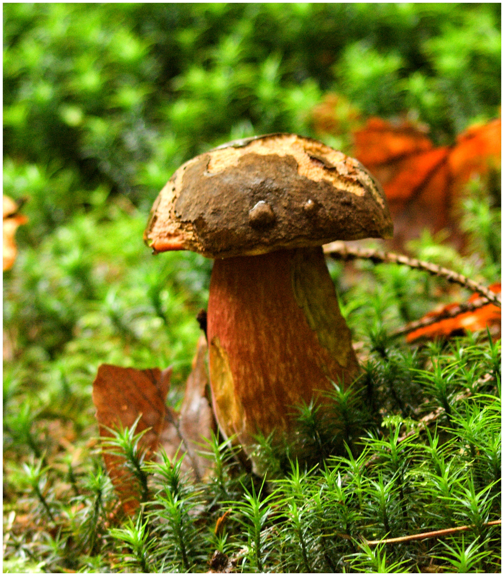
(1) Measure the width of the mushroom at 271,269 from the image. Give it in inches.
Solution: 2.8 inches
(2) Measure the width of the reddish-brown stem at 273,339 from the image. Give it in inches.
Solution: 1.8 inches
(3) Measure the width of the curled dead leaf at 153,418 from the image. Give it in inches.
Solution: 1.6 inches
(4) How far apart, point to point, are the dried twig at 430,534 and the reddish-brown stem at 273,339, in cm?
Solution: 7.2 centimetres
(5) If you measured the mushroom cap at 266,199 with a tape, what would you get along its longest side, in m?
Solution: 0.065 metres
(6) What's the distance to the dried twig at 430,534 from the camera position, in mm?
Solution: 208 millimetres
